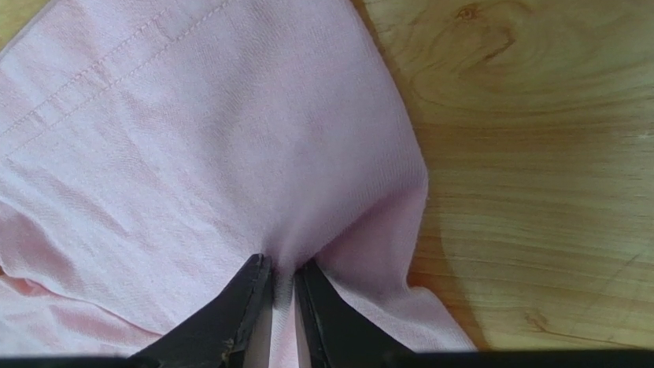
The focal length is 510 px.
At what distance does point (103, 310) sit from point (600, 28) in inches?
7.76

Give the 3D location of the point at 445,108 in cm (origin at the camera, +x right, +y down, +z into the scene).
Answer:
(2.4, -1.5, 10.7)

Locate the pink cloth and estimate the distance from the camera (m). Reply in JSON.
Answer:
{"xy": [189, 146], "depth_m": 0.132}

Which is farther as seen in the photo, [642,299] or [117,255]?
[117,255]

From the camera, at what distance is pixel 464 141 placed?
11.0cm

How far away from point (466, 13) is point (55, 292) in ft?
0.642

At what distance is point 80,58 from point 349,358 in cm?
10.8

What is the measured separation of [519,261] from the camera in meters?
0.123

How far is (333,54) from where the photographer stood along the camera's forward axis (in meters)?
0.107

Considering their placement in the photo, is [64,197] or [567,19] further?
[64,197]

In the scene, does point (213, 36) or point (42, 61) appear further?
point (42, 61)

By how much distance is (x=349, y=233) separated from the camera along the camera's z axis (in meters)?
0.131

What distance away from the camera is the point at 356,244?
0.435 ft

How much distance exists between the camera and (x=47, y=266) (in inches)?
7.78

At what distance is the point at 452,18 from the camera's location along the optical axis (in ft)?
0.317

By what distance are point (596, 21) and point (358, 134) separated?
0.160 ft

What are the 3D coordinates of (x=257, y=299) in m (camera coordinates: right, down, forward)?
(-0.016, 0.026, 0.111)

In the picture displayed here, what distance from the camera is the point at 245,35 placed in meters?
0.111
